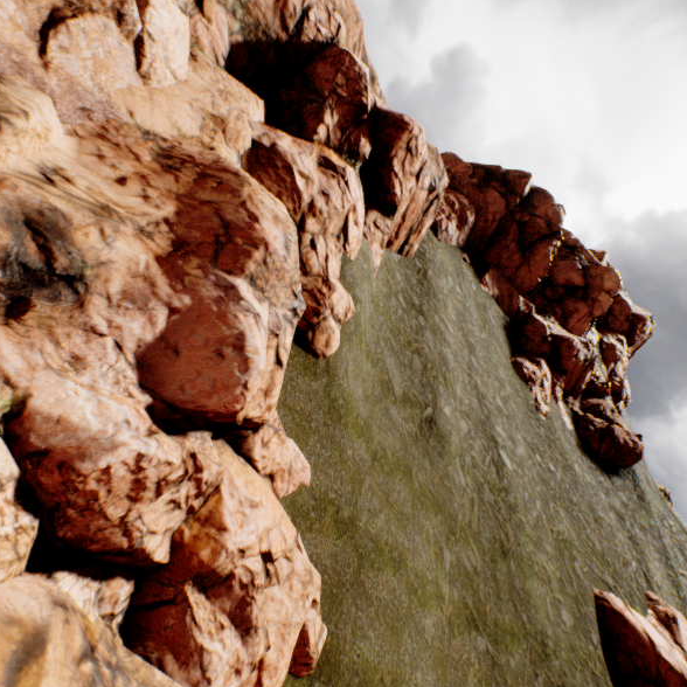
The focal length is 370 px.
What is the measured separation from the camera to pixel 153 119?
9.40 metres

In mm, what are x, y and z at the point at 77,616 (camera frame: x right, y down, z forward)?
(-3976, 4083, 5568)

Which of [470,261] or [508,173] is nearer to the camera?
[470,261]

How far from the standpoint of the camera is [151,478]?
5961 millimetres

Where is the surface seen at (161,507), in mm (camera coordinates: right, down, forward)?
(-3213, 2905, 6593)

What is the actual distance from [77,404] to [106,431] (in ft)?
1.91

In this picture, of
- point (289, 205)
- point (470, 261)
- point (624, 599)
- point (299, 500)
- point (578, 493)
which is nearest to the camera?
point (299, 500)

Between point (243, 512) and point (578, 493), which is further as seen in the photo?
point (578, 493)

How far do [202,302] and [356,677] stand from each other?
11.0 meters

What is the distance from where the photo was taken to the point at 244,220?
8222 millimetres

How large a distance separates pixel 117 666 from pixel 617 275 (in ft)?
191

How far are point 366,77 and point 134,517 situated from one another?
19590 millimetres

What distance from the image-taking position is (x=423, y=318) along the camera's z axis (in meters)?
23.0

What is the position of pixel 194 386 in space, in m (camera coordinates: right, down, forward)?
(-2.65, 0.76, 6.63)

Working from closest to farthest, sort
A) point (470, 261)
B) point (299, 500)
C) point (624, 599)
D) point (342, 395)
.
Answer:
point (299, 500) < point (342, 395) < point (624, 599) < point (470, 261)

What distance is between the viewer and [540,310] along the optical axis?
43.5 meters

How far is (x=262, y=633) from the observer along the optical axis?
826 centimetres

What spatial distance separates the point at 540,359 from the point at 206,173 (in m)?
37.7

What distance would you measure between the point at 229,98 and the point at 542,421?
1343 inches

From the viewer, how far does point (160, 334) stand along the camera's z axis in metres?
6.73

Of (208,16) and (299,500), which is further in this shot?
(208,16)

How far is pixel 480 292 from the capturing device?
3674 centimetres

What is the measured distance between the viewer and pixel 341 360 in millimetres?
14281
